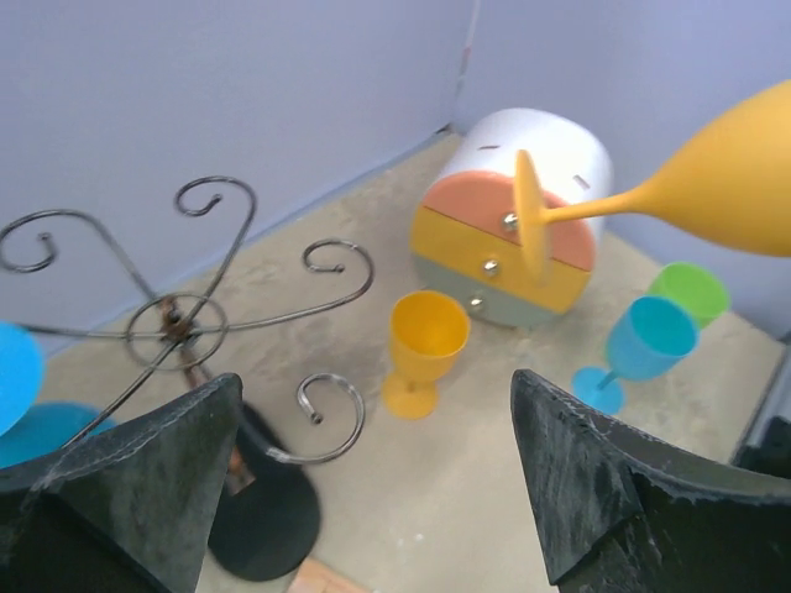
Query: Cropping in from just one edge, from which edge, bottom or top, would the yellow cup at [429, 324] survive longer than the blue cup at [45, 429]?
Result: bottom
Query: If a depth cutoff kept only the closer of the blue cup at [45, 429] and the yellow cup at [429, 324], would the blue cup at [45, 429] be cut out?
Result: no
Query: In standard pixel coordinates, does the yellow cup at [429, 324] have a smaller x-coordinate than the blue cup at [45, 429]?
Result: no
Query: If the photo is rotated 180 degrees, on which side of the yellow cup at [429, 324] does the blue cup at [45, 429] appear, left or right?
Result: right
